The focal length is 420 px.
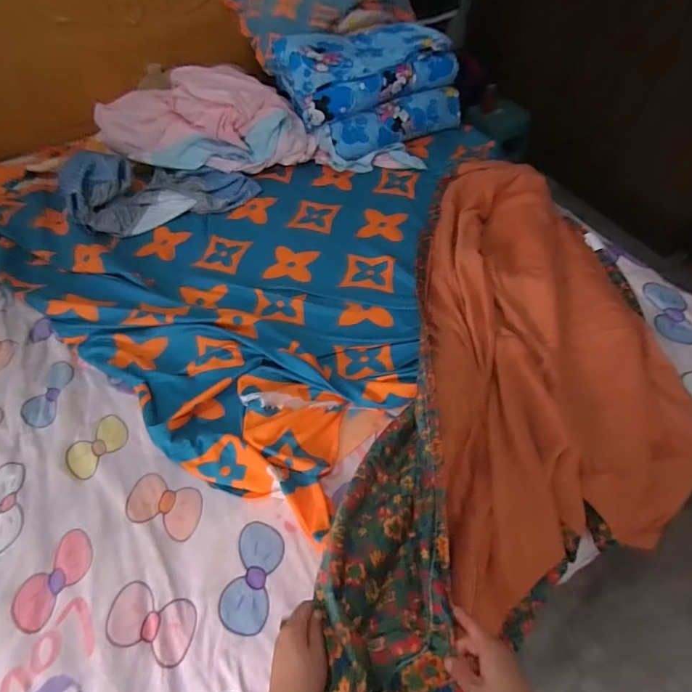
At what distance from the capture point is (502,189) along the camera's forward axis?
1213mm

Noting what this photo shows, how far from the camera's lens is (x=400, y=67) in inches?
56.69

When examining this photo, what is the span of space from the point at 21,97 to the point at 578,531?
8.310 ft

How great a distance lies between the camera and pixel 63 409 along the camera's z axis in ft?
3.319

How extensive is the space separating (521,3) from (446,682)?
2553mm

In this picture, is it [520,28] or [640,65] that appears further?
[520,28]

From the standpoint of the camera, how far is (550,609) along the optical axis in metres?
1.174

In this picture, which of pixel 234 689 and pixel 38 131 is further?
pixel 38 131

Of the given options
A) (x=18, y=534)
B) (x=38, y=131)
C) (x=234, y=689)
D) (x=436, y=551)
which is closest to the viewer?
(x=436, y=551)

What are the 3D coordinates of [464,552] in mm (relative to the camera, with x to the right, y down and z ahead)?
(173, 303, 619)

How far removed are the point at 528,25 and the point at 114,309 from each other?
2219 millimetres

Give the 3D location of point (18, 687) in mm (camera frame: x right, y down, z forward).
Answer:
(-537, 559, 691)

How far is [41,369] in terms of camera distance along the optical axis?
3.571ft

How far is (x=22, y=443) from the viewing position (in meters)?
0.960

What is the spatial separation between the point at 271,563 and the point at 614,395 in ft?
2.540

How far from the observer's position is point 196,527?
845 millimetres

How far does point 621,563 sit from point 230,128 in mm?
1778

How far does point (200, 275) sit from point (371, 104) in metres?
0.841

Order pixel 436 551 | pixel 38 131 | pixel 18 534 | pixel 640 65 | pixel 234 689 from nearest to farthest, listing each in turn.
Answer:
pixel 436 551 → pixel 234 689 → pixel 18 534 → pixel 640 65 → pixel 38 131

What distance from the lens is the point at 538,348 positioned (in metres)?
0.952

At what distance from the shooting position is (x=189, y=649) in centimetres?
71.9

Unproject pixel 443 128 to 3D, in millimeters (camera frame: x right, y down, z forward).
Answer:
(362, -810, 1576)

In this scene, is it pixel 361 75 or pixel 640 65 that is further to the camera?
pixel 640 65
